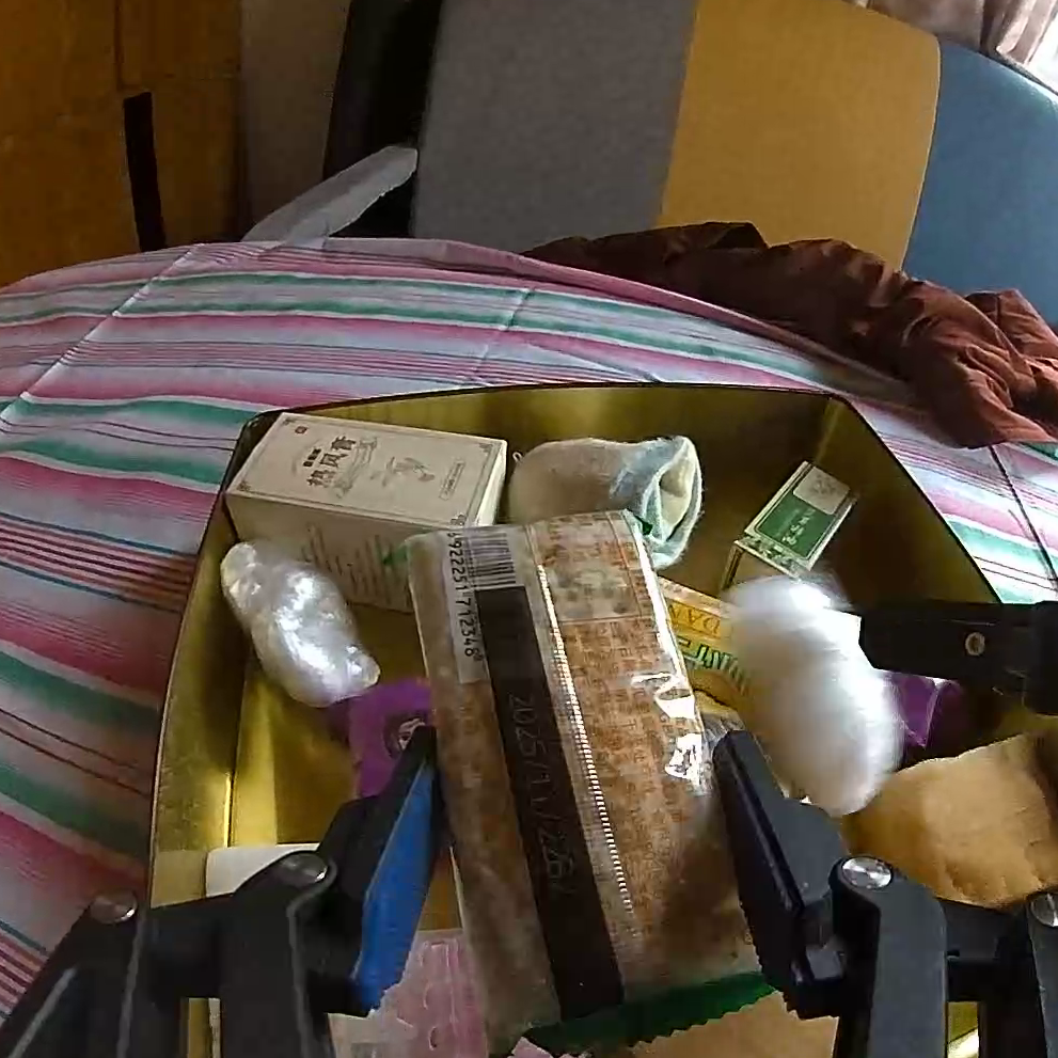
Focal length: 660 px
Of the long cracker packet at (572,732) or the yellow sponge, which would a right-moving sweep hit last?
A. the long cracker packet B. the yellow sponge
B

Which way, left or right, should you tell someone standing behind the camera and facing the same way to turn so the yellow sponge is straight ahead?
A. right B. left
A

Where would you grab the gold tin box at (190,678), its right or left side, to pull it in toward the middle of the image?
A. right B. left
A

Which side should I shove the gold tin box at (190,678) from, left or right, so it slides out of the frame across the more distant side edge?
A. right B. left
B

A rope from the camera is just long enough to reach the yellow sponge. Would it reach the long cracker packet at (572,732) too?
A. yes B. no
A

